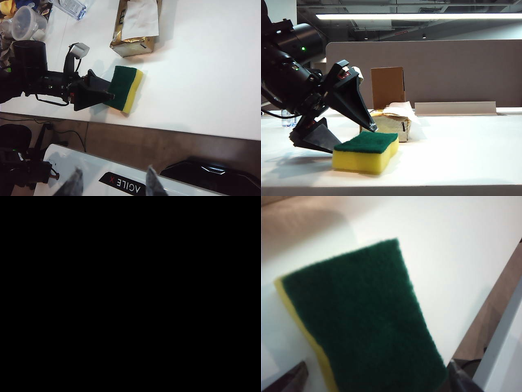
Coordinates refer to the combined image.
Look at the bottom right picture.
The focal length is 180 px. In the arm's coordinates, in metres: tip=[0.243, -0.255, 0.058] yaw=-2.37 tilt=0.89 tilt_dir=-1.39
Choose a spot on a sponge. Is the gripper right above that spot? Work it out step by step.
Sponge: at (363, 318)
Going straight down, the gripper lands at: (355, 361)
Offset right in the picture ≈ 0.003 m
Offset up in the picture ≈ 0.028 m
Picture right, in the arm's axes = (cos(yaw), sin(yaw)) = (cos(-2.37), sin(-2.37)) = (-0.717, -0.697)
Picture up, in the arm's axes = (-sin(yaw), cos(yaw)) = (0.697, -0.717)
Move = offset right × picture right + offset up × picture up = 0.003 × (-0.717, -0.697) + 0.028 × (0.697, -0.717) = (0.017, -0.022) m
New position = tip + move = (0.243, -0.255) + (0.017, -0.022) = (0.260, -0.277) m
Length of the move = √(0.017² + (-0.022)²) = 0.028 m
Lined up (within 0.02 m)? 0.028 ≥ 0.02, so no
